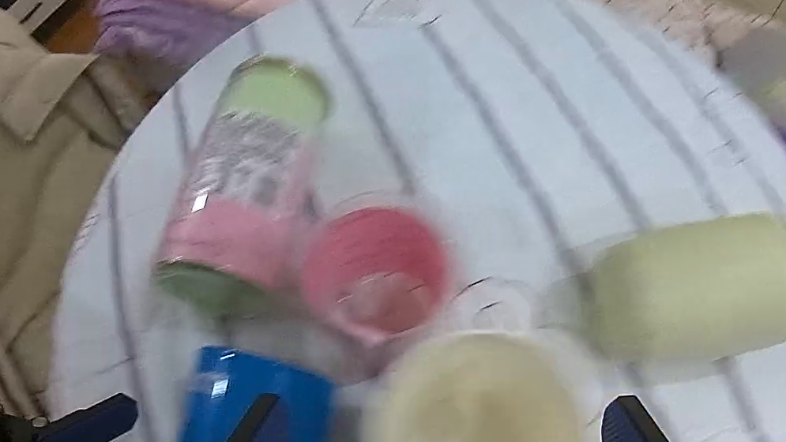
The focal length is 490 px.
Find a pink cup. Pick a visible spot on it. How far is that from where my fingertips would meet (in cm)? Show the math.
Where the fingertips would meet: at (449, 410), depth: about 12.9 cm
Pink cup: at (377, 264), depth: about 24.5 cm
Ahead = object depth - fingertip depth = 24.5 - 12.9 = 11.6 cm
Right of the fingertips: about -3.6 cm
Down from the fingertips: about -4.2 cm
Distance = sqrt(ahead^2 + right^2 + down^2) = sqrt(11.6^2 + (-3.6)^2 + (-4.2)^2) = 12.9 cm
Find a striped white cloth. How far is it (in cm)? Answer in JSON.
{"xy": [539, 118], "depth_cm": 31.7}
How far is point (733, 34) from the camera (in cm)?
103.0
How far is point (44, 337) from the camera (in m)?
0.46
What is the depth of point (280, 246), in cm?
21.9
